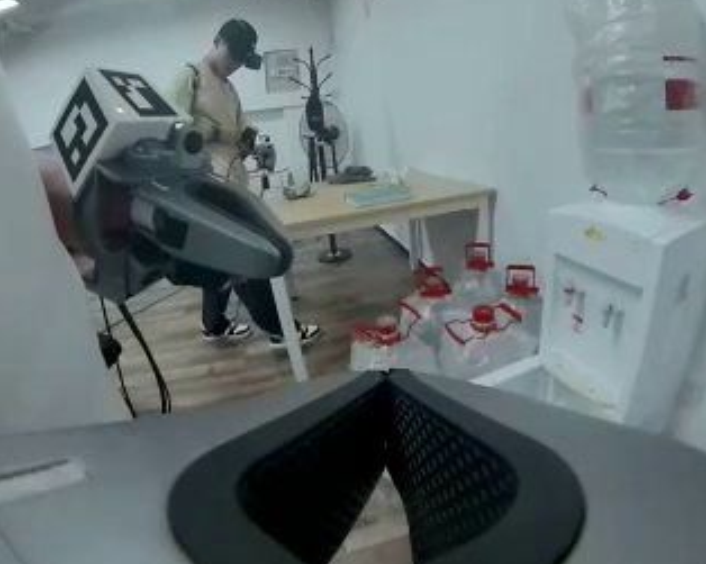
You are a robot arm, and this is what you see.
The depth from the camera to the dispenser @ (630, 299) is 539 mm.
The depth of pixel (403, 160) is 2242 mm.
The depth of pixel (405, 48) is 1778 mm.
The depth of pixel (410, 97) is 1897 mm.
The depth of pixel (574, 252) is 646 mm.
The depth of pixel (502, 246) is 1356 mm.
